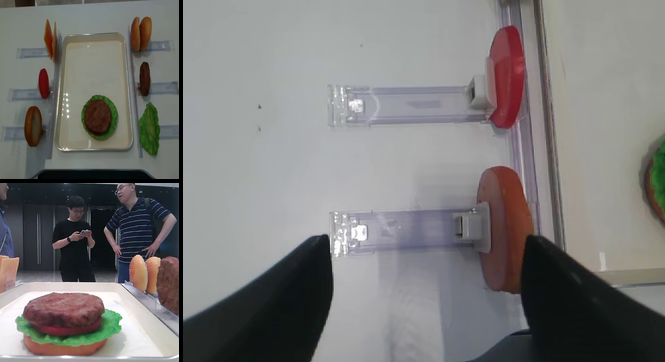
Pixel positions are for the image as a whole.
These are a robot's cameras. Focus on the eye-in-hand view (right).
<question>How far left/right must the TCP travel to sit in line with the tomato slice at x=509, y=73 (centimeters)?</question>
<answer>right 6.5 centimeters</answer>
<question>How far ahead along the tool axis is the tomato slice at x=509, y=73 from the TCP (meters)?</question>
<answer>0.184 meters</answer>
